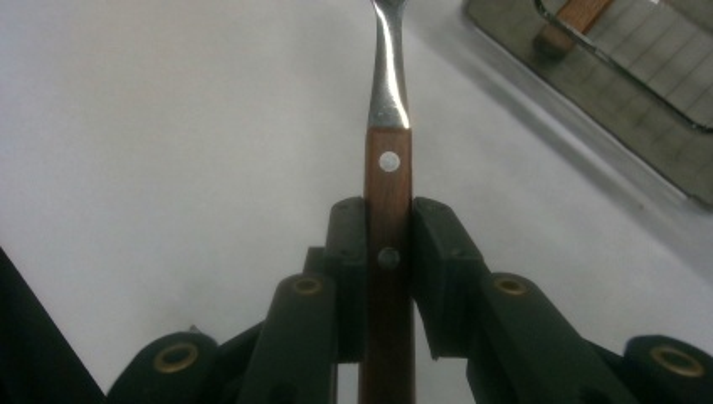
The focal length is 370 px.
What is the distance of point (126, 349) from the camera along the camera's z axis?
6.25 inches

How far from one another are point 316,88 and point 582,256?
5.61 inches

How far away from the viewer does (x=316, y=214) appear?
0.166m

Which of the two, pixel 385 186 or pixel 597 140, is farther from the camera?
pixel 597 140

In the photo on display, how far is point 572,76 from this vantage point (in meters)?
0.155

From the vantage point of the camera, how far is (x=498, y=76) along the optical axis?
17.5 cm

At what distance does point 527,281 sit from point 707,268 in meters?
0.138

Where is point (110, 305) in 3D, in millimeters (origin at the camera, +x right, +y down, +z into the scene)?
(-111, 46, 163)

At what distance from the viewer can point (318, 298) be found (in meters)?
0.064

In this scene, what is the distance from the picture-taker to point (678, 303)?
0.147 m

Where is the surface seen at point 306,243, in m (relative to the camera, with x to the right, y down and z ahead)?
(-0.022, 0.018, 0.164)

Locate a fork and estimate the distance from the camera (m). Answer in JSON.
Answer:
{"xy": [389, 127], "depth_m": 0.088}

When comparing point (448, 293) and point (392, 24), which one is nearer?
point (448, 293)

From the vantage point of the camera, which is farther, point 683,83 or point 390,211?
point 683,83

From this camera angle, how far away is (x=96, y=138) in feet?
0.598

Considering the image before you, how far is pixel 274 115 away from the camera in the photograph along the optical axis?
0.586 feet

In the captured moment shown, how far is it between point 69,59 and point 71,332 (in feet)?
0.461

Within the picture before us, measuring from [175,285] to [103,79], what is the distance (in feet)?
0.382
